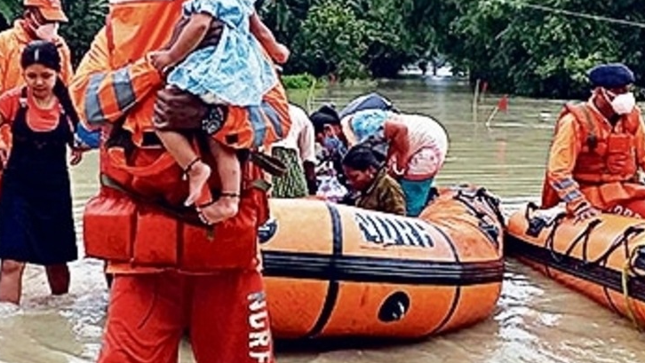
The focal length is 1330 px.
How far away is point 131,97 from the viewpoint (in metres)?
3.47

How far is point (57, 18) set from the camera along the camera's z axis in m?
6.34

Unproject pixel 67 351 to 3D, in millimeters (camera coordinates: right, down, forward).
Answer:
(-1058, 708, 5473)

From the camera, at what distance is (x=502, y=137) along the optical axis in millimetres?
20012

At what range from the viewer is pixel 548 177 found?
7374 millimetres

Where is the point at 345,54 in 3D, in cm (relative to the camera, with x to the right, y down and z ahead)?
(60, -339, 3586)

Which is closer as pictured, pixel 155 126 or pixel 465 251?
pixel 155 126

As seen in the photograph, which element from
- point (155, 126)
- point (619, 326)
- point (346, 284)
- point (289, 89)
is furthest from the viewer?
point (289, 89)

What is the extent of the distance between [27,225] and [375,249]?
1632 mm

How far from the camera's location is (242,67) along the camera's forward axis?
11.3 ft

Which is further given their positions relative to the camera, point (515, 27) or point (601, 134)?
point (515, 27)

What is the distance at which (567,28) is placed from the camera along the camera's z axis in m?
32.1

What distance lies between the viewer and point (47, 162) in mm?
6075

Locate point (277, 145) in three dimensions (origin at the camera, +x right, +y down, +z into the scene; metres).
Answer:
(-0.21, -0.17, 6.33)

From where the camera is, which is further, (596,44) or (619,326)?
(596,44)

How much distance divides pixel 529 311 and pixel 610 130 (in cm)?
111

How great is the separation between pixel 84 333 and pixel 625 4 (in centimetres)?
2877

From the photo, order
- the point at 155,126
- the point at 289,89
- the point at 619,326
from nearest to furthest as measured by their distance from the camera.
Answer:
the point at 155,126 → the point at 619,326 → the point at 289,89

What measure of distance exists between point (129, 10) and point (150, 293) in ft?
2.50

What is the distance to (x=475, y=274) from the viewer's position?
618cm

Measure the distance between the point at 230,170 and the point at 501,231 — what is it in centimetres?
416

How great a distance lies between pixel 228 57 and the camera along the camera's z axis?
343 cm

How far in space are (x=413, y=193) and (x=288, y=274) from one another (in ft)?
5.44
